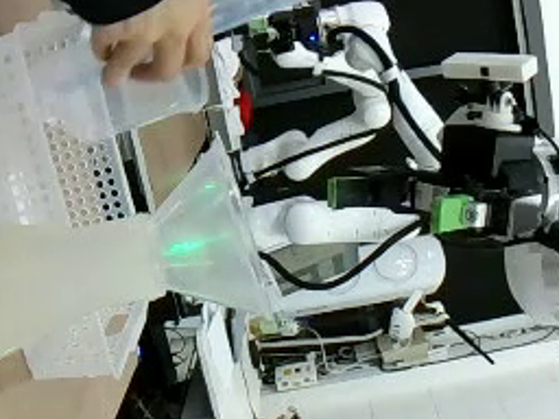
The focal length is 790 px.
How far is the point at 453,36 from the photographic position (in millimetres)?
4547

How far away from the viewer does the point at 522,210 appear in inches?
22.98

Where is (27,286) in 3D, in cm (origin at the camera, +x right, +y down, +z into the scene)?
(-13.2, 3.9, 39.8)

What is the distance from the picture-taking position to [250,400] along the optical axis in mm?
2408

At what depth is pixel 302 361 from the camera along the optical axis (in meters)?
5.025

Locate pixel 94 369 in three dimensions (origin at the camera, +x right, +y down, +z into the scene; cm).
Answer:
(-14.9, 12.6, 61.1)

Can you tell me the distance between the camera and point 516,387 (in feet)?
14.827

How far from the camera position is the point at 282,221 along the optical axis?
2000 millimetres

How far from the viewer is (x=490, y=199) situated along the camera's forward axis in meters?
0.564

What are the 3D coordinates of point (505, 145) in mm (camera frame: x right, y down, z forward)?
(173, -52, 591)

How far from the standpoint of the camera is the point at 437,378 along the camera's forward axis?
478.4 cm

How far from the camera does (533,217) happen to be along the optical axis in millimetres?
593
